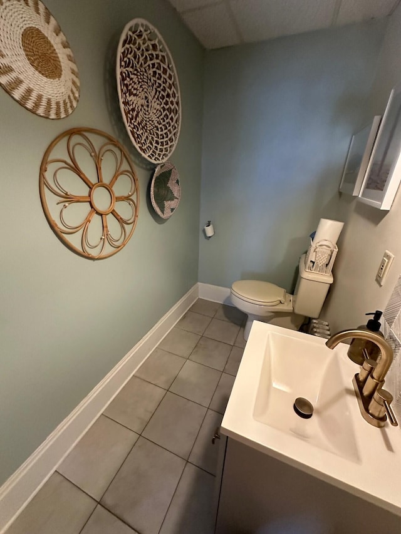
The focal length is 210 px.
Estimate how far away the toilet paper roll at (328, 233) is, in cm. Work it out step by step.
Opposite edges: (324, 218), (315, 244)
Physical size: about 17.4 cm
Size in pixels = sqrt((324 - 315)^2 + (244 - 218)^2) = 28 px
Distance = focal length * physical size / size in pixels = 210 * 17.4 / 28 = 130.5 cm
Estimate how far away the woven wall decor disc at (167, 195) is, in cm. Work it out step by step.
Opposite edges: (162, 164), (166, 219)
Physical size: about 39.0 cm
Size in pixels = sqrt((166 - 162)^2 + (219 - 164)^2) = 55 px
Distance = focal length * physical size / size in pixels = 210 * 39.0 / 55 = 148.9 cm
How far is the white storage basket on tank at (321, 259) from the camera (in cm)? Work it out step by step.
Opposite edges: (321, 240), (321, 274)
Physical size: about 22.8 cm
Size in pixels = 274 - 240 = 34 px
Distance = focal length * physical size / size in pixels = 210 * 22.8 / 34 = 140.8 cm
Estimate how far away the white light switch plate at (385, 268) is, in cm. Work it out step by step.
Opposite edges: (390, 252), (377, 283)
Physical size: about 13.0 cm
Size in pixels = sqrt((390 - 377)^2 + (283 - 252)^2) = 34 px
Distance = focal length * physical size / size in pixels = 210 * 13.0 / 34 = 80.3 cm
